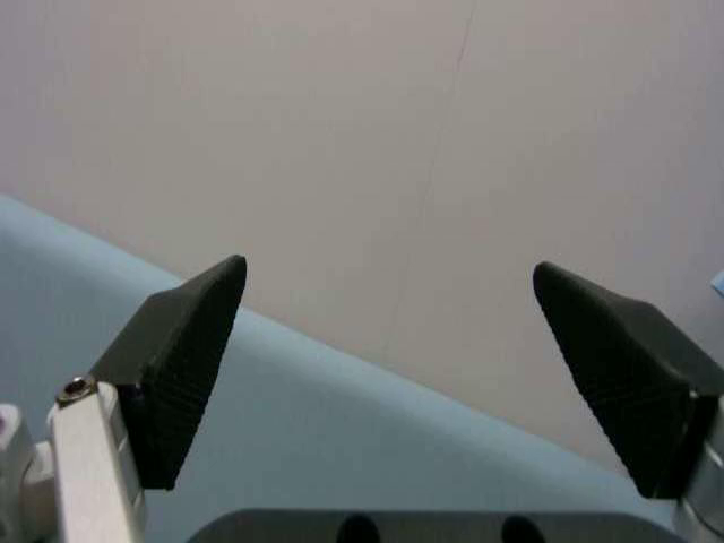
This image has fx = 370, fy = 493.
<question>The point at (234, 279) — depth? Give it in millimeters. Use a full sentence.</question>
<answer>The point at (234, 279) has a depth from the camera of 115 mm.</answer>
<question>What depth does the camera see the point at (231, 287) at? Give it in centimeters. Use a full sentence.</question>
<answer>The point at (231, 287) sits 11.3 cm from the camera.</answer>
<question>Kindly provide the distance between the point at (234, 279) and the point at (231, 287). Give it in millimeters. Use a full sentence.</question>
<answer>The estimated distance from the point at (231, 287) to the point at (234, 279) is 3 mm.</answer>
